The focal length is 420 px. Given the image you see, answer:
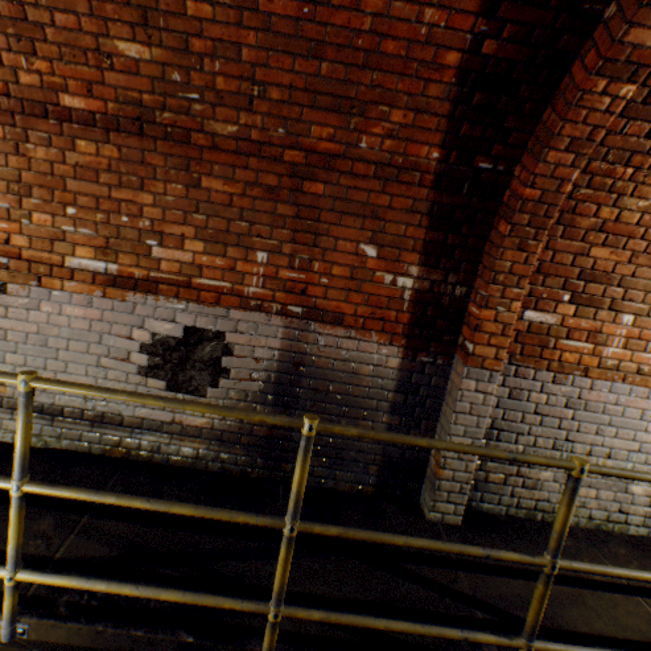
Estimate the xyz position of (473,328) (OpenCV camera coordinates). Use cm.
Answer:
(106, 1, 310)

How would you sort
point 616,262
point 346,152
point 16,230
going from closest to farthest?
point 346,152 → point 16,230 → point 616,262

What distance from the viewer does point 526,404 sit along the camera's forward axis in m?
3.50

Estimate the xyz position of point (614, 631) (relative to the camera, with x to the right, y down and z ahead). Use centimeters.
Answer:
(175, 184, 280)

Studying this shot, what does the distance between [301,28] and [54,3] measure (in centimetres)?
141

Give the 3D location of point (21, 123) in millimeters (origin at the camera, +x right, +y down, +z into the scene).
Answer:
(-2037, -1356, 2648)

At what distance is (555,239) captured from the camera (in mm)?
3071

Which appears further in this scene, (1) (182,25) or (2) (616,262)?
(2) (616,262)

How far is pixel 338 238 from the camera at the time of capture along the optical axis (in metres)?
3.04

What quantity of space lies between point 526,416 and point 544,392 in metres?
0.24

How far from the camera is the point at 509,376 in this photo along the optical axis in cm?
344

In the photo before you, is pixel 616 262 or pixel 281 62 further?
pixel 616 262

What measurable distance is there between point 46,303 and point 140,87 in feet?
5.68

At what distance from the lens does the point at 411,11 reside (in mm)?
2130

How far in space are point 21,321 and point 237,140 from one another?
214 cm

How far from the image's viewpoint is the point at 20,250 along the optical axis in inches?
117

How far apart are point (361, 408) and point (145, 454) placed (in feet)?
5.83

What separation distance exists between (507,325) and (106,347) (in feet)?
9.83

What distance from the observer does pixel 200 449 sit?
11.4 ft

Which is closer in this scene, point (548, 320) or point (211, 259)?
point (211, 259)

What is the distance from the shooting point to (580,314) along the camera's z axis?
3308 millimetres

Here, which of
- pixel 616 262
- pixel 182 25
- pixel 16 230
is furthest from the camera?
pixel 616 262

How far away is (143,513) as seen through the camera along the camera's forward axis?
2.93 m
